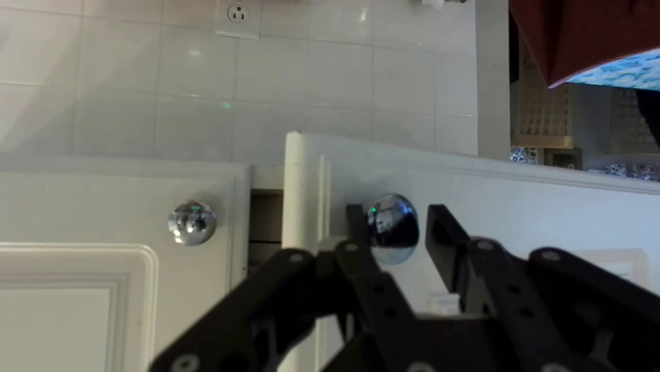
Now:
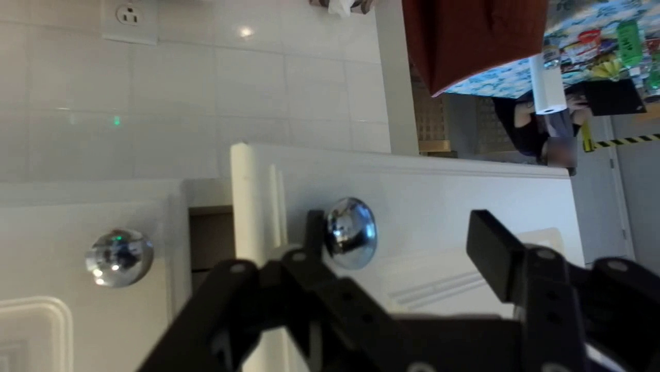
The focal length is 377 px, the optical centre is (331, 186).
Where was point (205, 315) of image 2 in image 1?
on the gripper
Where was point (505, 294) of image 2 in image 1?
on the gripper
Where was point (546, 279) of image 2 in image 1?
on the gripper
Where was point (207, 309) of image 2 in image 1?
on the gripper
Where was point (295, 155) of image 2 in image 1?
moved
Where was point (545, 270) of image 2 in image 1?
on the gripper
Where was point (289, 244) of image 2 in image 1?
moved
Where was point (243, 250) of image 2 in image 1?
moved
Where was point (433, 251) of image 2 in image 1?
out of view
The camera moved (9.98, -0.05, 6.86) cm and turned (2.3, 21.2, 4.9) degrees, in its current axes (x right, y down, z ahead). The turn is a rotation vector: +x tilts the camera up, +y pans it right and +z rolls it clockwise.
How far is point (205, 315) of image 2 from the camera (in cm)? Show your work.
Match in image 1: it moves with the camera, so can't triangulate
Estimated depth ≈ 9.3 cm
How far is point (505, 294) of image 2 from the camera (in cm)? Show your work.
Match in image 1: it moves with the camera, so can't triangulate
Estimated depth ≈ 13.5 cm
